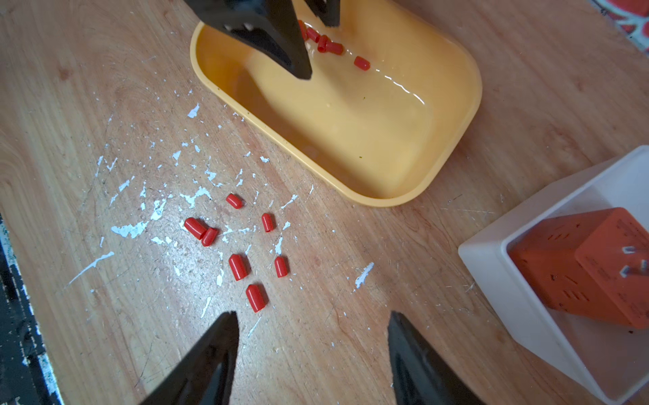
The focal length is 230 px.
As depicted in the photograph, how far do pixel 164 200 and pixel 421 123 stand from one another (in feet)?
0.97

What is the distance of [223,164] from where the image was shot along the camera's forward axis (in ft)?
0.83

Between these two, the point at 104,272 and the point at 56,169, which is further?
the point at 56,169

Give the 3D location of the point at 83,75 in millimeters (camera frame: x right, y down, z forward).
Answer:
(-292, -143, 282)

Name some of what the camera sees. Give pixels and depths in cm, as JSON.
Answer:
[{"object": "table", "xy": [350, 350], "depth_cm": 21.4}]

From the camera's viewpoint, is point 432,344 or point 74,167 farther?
point 74,167

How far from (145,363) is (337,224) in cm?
22.1

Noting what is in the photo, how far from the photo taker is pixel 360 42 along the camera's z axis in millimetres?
267

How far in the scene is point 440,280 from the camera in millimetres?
225

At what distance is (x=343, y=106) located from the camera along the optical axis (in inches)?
10.39

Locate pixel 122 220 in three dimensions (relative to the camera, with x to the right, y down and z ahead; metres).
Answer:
(-0.209, 0.023, 0.243)

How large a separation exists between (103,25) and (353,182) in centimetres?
37.9

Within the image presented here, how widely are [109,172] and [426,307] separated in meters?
0.36

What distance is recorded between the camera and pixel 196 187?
249 millimetres

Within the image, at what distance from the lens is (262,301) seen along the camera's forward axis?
0.729 feet

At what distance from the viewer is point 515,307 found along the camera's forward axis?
0.587 feet

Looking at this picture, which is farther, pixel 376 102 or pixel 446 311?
pixel 376 102

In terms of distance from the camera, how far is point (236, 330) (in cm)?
9.5
